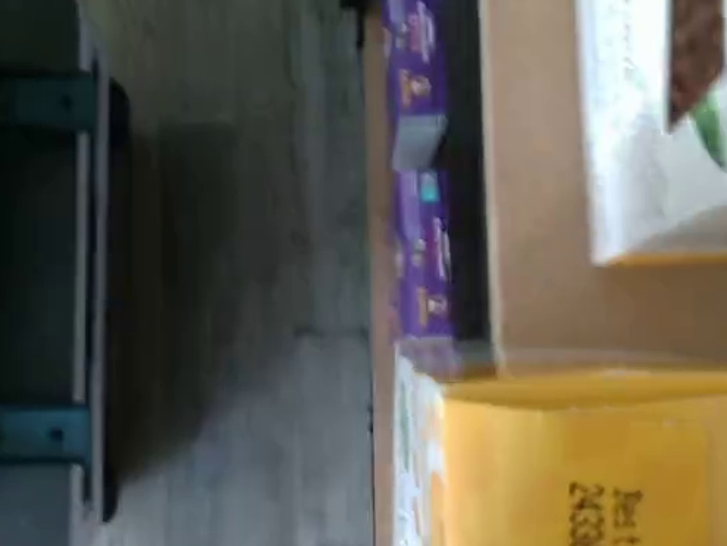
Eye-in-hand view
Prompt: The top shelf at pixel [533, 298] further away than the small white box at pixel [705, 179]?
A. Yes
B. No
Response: A.

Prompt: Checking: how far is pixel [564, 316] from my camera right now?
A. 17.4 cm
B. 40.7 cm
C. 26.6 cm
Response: C.

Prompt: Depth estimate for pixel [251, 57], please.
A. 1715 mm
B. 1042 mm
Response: B.

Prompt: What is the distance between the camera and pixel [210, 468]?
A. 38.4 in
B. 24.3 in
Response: A.

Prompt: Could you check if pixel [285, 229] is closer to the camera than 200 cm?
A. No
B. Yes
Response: B.

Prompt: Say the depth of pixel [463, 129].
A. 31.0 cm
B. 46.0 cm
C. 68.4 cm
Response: A.

